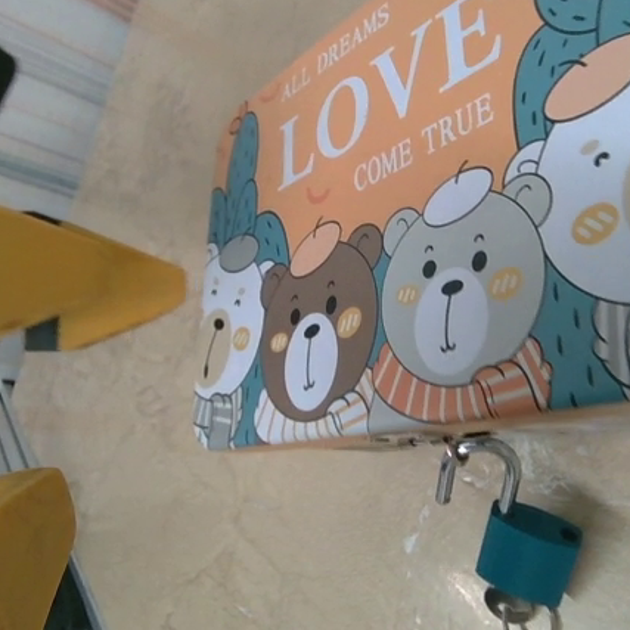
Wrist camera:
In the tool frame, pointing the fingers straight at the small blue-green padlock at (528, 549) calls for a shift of 1.7 inches right and 2.2 inches down.
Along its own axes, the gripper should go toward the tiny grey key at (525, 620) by 1.8 inches right and 3.6 inches down.
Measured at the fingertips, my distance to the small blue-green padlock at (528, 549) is 3.2 inches.
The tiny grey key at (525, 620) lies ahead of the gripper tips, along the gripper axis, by 1.6 inches.
